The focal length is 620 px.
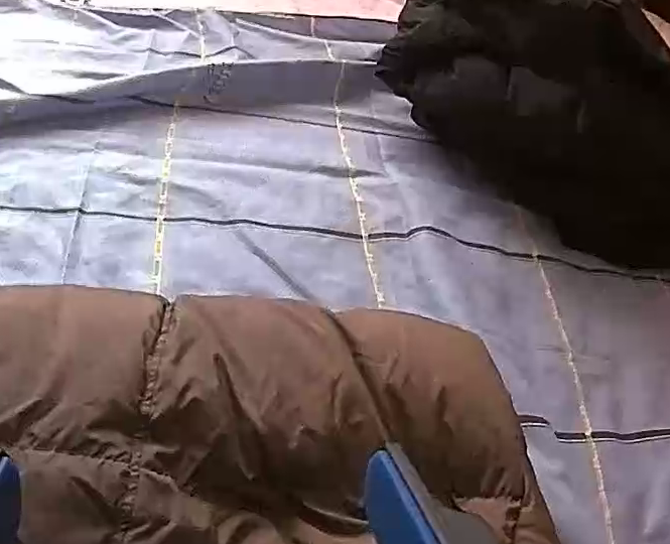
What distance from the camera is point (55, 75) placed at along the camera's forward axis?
0.584m

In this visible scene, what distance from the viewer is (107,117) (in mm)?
568

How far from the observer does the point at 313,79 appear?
69.6 centimetres

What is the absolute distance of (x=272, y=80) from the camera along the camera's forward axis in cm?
67.0

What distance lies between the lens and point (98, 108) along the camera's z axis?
0.569 meters

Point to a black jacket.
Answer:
[550,97]
